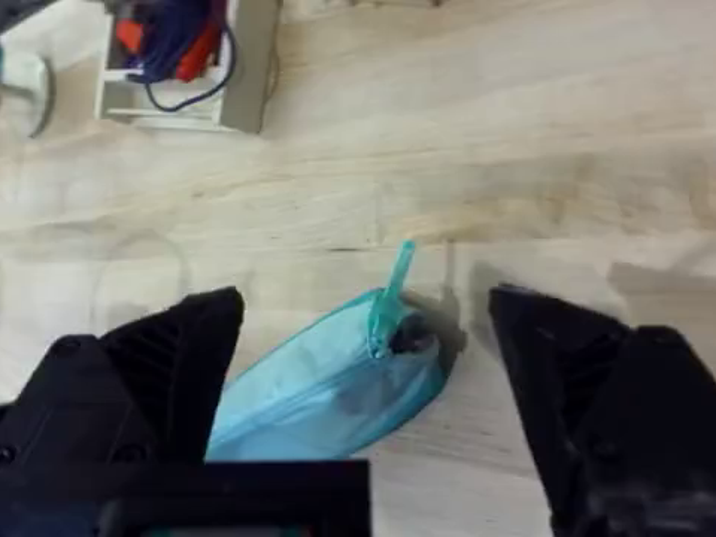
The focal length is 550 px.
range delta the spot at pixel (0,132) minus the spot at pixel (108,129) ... 16.3 centimeters
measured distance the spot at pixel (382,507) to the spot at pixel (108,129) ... 47.2 centimeters
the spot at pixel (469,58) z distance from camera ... 33.9 centimeters
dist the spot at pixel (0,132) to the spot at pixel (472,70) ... 69.5 centimeters
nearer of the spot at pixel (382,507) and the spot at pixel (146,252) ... the spot at pixel (382,507)
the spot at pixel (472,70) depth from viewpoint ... 33.7 centimeters
